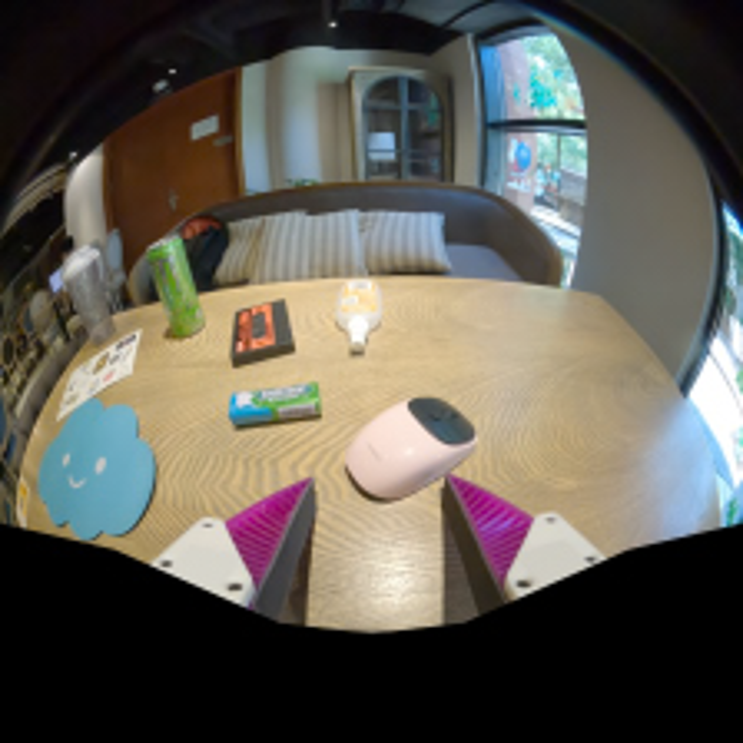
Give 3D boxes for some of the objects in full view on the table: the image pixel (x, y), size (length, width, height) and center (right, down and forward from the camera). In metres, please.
- pink hair removal device: [412, 446], [0.098, 0.058, 0.032], [0.031, 0.058, 0.209] m

